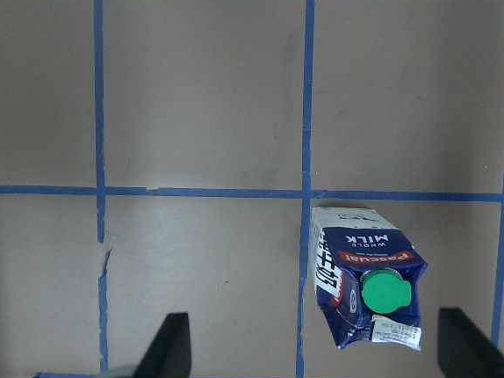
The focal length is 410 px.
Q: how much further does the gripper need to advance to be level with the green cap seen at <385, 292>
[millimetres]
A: 133 millimetres
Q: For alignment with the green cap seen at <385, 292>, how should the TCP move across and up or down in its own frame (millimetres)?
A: 64 millimetres right and 45 millimetres down
